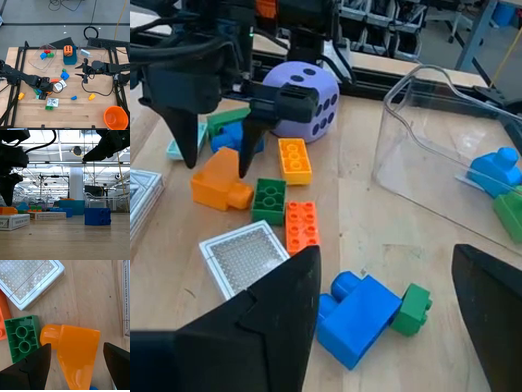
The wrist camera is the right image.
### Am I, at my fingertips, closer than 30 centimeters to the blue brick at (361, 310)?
Yes.

